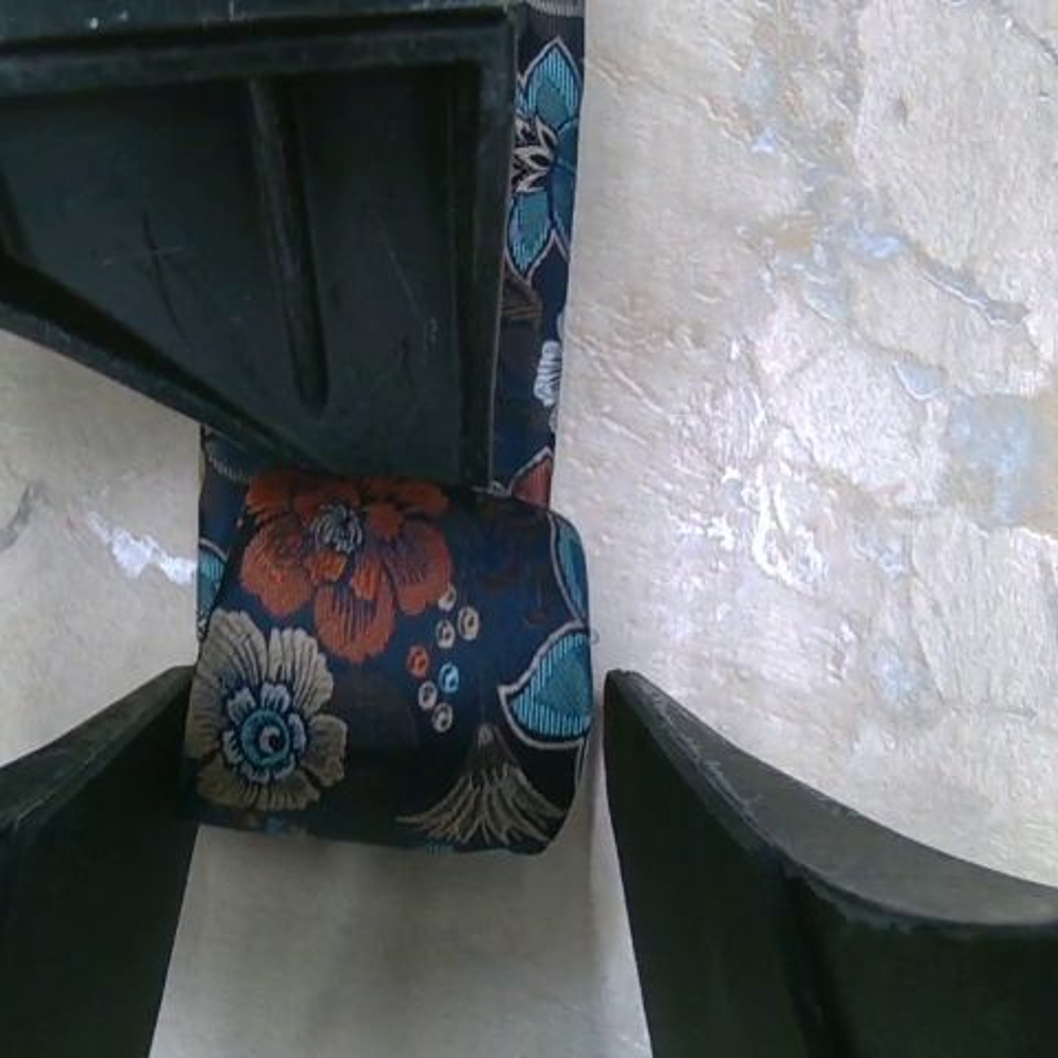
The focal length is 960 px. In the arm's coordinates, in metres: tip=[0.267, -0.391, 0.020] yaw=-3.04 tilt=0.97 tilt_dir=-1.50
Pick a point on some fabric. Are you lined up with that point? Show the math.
Fabric: pixel (391, 704)
Where the gripper would land if lowered straight down: (405, 690)
Gap right in the image ≈ -0.002 m
Gap up in the image ≈ -0.001 m
Image right, in the arm's axes = (cos(yaw), sin(yaw)) = (cos(-3.04), sin(-3.04)) = (-0.995, -0.101)
Image up, in the arm's axes = (-sin(yaw), cos(yaw)) = (0.101, -0.995)
Move = gap right × image right + gap up × image up = -0.002 × (-0.995, -0.101) + (-0.001) × (0.101, -0.995) = (0.002, 0.001) m
New position = tip + move = (0.267, -0.391) + (0.002, 0.001) = (0.269, -0.390) m
Distance to move = √(0.002² + 0.001²) = 0.002 m
Lined up (within 0.02 m)? 0.002 < 0.02, so yes
